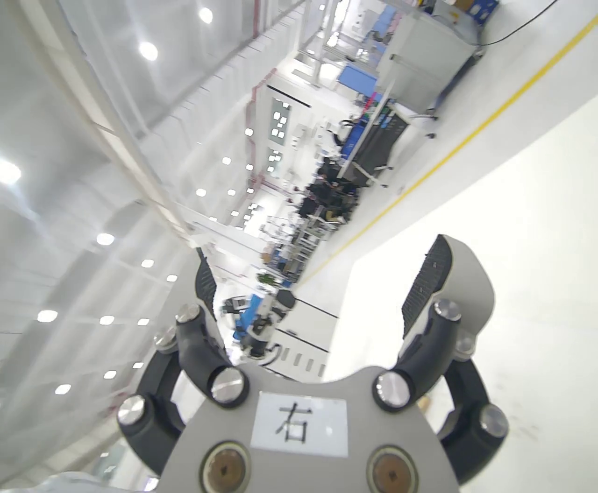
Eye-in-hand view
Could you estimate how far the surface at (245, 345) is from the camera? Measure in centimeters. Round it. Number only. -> 51
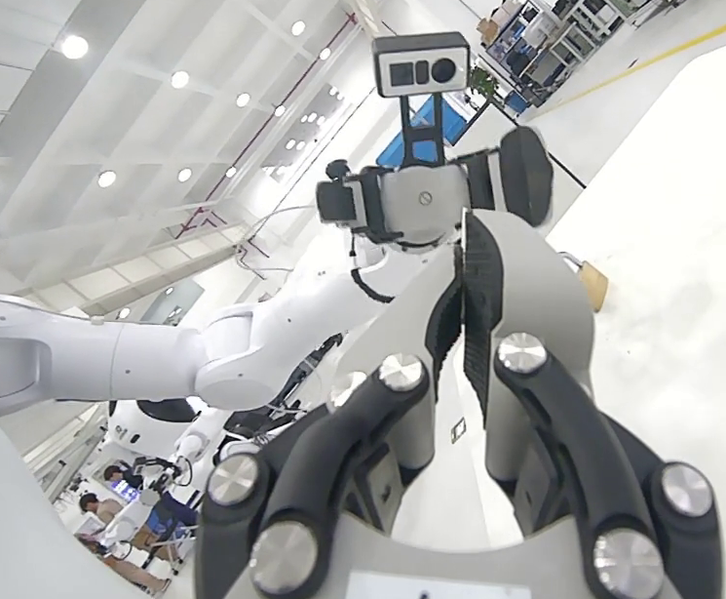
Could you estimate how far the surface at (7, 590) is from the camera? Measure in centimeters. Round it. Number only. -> 35
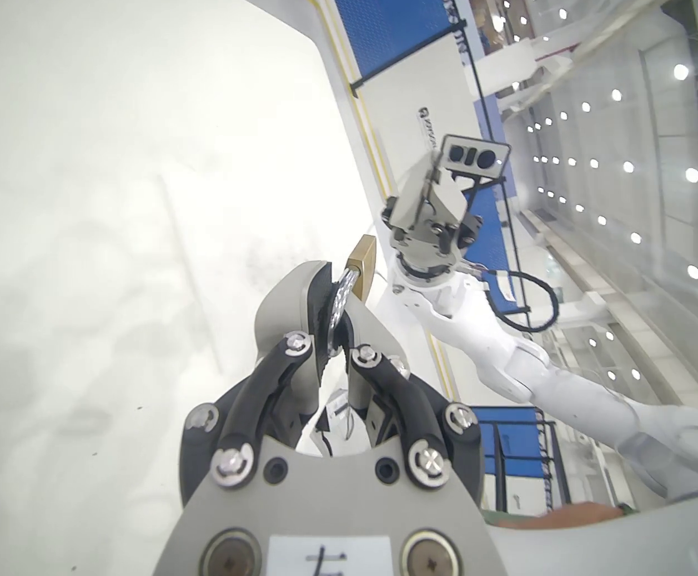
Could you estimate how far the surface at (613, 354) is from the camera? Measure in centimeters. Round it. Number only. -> 534
